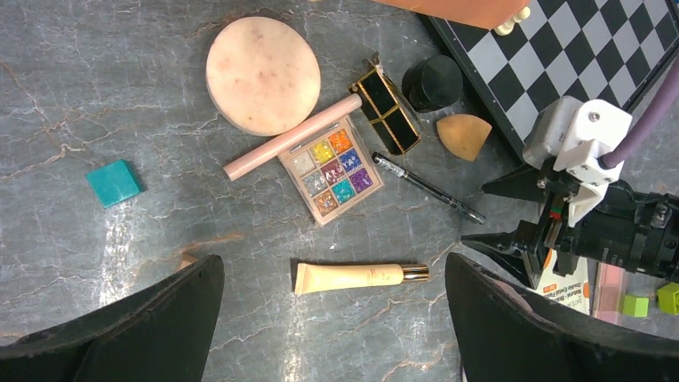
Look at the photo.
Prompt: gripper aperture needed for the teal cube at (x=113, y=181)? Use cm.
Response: 2.7 cm

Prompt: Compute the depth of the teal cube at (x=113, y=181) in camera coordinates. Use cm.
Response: Its depth is about 25.2 cm.

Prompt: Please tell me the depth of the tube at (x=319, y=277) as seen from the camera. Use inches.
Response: It's roughly 12.7 in from the lens.

